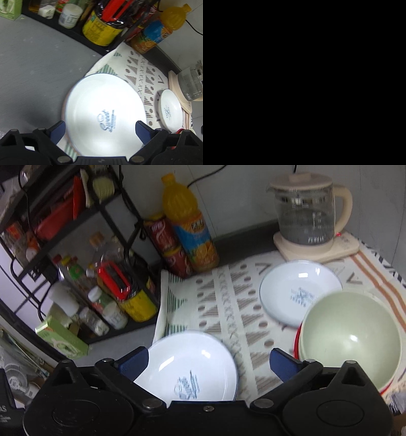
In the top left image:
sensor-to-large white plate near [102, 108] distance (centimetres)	28.4
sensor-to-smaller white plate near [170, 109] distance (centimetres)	43.5
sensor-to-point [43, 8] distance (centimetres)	27.9
